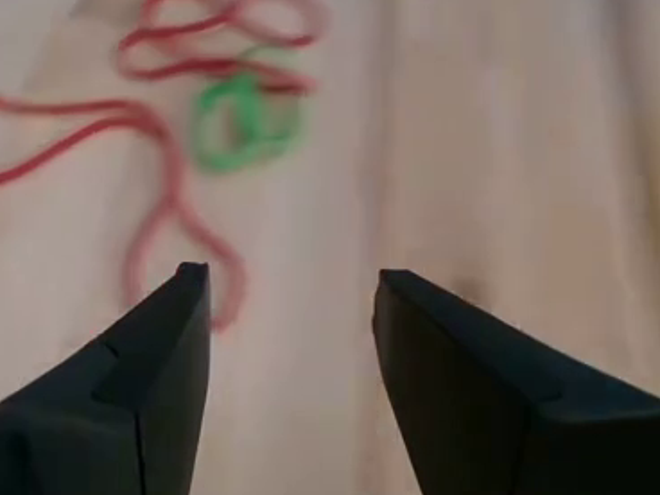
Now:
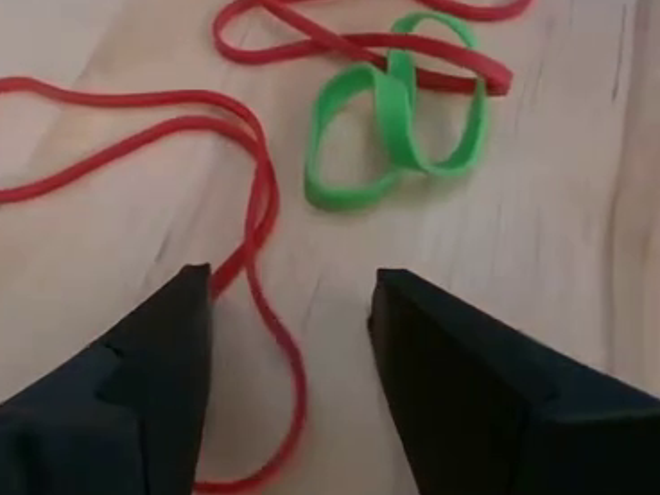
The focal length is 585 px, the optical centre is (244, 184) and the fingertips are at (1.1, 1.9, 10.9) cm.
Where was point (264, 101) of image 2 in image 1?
[159, 105]
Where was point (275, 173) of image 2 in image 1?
[175, 151]
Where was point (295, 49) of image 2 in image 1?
[175, 69]
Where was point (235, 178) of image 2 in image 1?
[148, 157]
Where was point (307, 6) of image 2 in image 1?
[180, 38]
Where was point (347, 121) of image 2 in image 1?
[216, 115]
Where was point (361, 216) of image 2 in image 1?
[232, 173]
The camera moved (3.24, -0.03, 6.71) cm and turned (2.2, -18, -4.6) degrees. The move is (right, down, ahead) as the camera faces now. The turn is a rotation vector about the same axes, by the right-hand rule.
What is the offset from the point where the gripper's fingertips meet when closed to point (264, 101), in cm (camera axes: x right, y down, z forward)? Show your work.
Match in image 1: (159, 105)
Lens distortion: small
Without the rotation = (159, 105) rotated by (-2.2, 18, 4.6) degrees = (350, 128)
Parallax in x = 350 − 264 = 86 px
Pixels from centre = 350 − 244 = 106 px
Depth = (focal length × move right − pixels from centre × move ahead) ÷ parallax = (585 × 3.24 − 106 × 6.71) ÷ 86 = (1895.4 − 711.26) ÷ 86 = 1184.14 ÷ 86 = 13.8 cm
Right of the camera = (x − centre x) × depth ÷ focal length = (264 − 244) × 13.8 ÷ 585 = 0.5 cm
Down from the camera = (y − centre y) × depth ÷ focal length = (101 − 184) × 13.8 ÷ 585 = -2.0 cm
From the fingertips = (right, down, depth) − fingertips = (0.5, -2.0, 13.8) − (1.1, 1.9, 10.9) = (-0.6, -3.9, 2.9) cm
Would the fingertips close on that exact spot? no
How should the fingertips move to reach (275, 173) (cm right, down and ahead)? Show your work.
Match in image 1: (175, 151)
Lens distortion: small
Without the rotation = (175, 151) rotated by (-2.2, 18, 4.6) degrees = (362, 175)
Parallax in x = 362 − 275 = 87 px
Pixels from centre = 362 − 244 = 118 px
Depth = (focal length × move right − pixels from centre × move ahead) ÷ parallax = (585 × 3.24 − 118 × 6.71) ÷ 87 = (1895.4 − 791.78) ÷ 87 = 1103.62 ÷ 87 = 12.7 cm
Right of the camera = (x − centre x) × depth ÷ focal length = (275 − 244) × 12.7 ÷ 585 = 0.7 cm
Down from the camera = (y − centre y) × depth ÷ focal length = (173 − 184) × 12.7 ÷ 585 = -0.2 cm
From the fingertips = (right, down, depth) − fingertips = (0.7, -0.2, 12.7) − (1.1, 1.9, 10.9) = (-0.4, -2.1, 1.8) cm
Would the fingertips close on that exact spot? no
